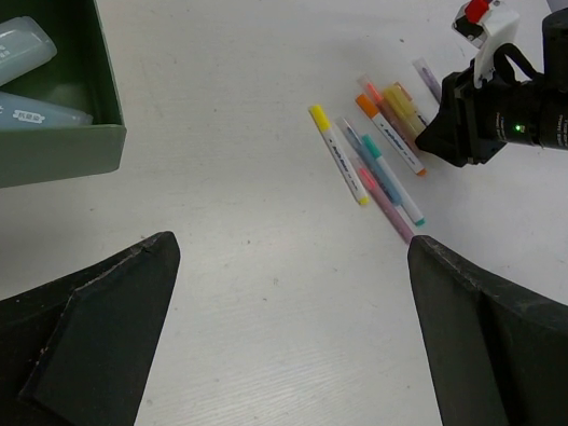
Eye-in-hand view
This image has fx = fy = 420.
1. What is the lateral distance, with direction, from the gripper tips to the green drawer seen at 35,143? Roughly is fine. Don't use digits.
ten centimetres to the left
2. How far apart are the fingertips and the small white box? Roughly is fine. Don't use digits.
not visible
